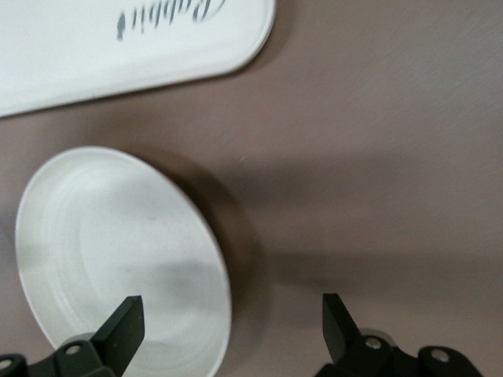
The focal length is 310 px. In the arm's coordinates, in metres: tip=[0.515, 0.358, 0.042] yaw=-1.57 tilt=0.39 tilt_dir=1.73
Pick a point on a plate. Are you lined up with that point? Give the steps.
Plate: at (111, 243)
Going straight down, the gripper lands at: (261, 267)
Error right in the image ≈ -0.129 m
Error up in the image ≈ 0.002 m
Image right, in the arm's axes = (cos(yaw), sin(yaw)) = (cos(-1.57), sin(-1.57)) = (0.001, -1.000)
Image up, in the arm's axes = (-sin(yaw), cos(yaw)) = (1.000, 0.001)
Move = error right · image right + error up · image up = -0.129 · (0.001, -1.000) + 0.002 · (1.000, 0.001) = (0.002, 0.129) m
Goal = tip + move = (0.515, 0.358) + (0.002, 0.129) = (0.517, 0.487) m
Length of the move = √(0.002² + 0.129²) = 0.129 m
Lined up (within 0.02 m)? 0.129 ≥ 0.02, so no
